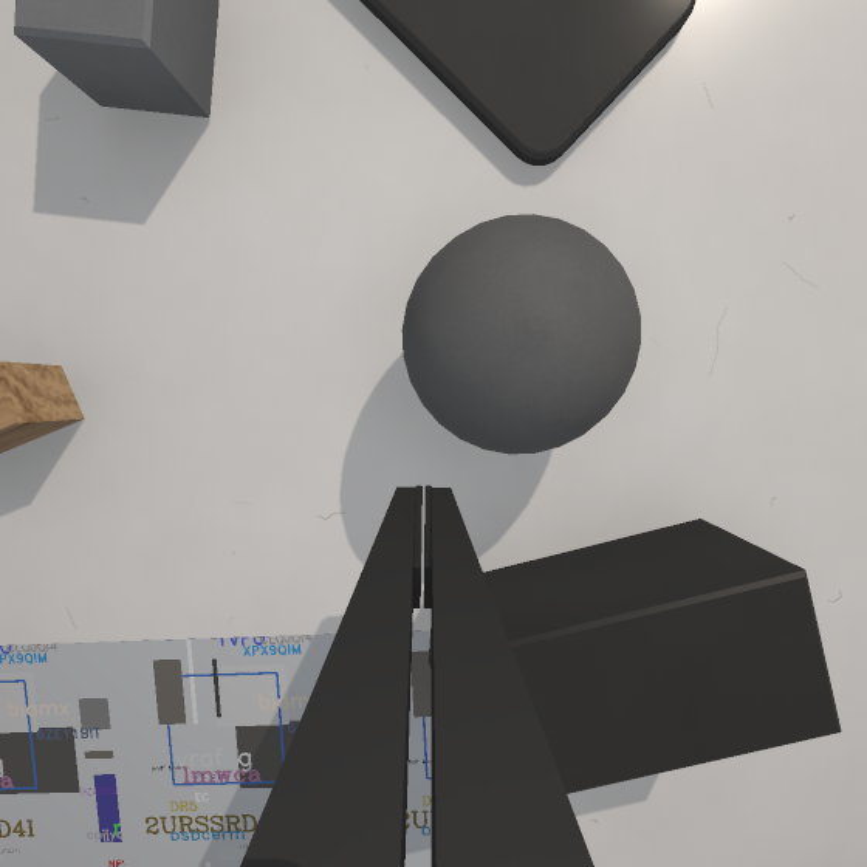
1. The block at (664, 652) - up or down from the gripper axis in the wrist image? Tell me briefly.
Down, in its own frame.
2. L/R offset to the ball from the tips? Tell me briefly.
For the ball: 23 millimetres right.
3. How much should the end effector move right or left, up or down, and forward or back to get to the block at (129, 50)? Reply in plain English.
82 millimetres left, 106 millimetres up and 71 millimetres forward in the gripper frame.
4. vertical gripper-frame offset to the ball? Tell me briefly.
Looks like 46 millimetres up.
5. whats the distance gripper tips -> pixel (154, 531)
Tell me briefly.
Close to 117 millimetres.
